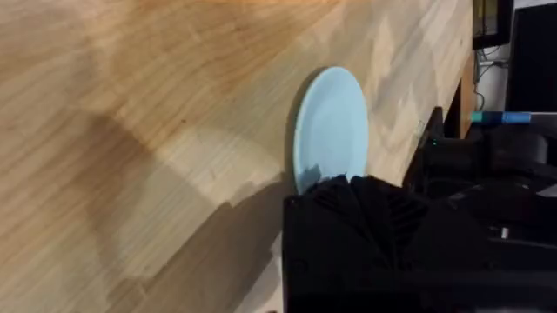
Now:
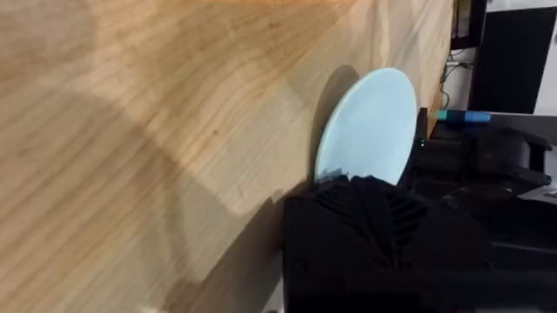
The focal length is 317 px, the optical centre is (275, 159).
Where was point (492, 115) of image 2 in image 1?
[531, 115]
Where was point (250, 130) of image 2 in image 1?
[220, 121]
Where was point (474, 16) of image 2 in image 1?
[501, 14]
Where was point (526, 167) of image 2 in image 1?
[542, 162]
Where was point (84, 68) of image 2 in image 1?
[59, 65]
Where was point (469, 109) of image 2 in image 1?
[507, 110]
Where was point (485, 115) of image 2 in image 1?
[524, 115]
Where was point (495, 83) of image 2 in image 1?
[534, 82]
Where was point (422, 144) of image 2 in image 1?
[434, 143]
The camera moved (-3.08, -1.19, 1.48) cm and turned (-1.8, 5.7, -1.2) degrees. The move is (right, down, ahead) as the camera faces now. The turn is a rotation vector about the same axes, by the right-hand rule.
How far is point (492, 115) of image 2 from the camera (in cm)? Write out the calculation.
In image 1: (531, 115)
Lens distortion: small
Corrected for the turn = (531, 115) rotated by (1.8, -5.7, 1.2) degrees = (484, 113)
Shift in x = 484 − 492 = -8 px, too small to triangulate
Depth ≈ 197.7 cm
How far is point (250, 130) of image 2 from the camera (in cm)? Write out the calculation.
In image 1: (220, 121)
Lens distortion: small
Corrected for the turn = (220, 121) rotated by (1.8, -5.7, 1.2) degrees = (187, 108)
Shift in x = 187 − 250 = -63 px
Pixels from centre = 187 − 275 = -88 px
Depth = (focal length × move right − pixels from centre × move ahead) ÷ shift = (317 × (-3.08) − (-88) × 1.48) ÷ (-63) = (-976.36 − (-130.24)) ÷ (-63) = -846.12 ÷ (-63) = 13.4 cm
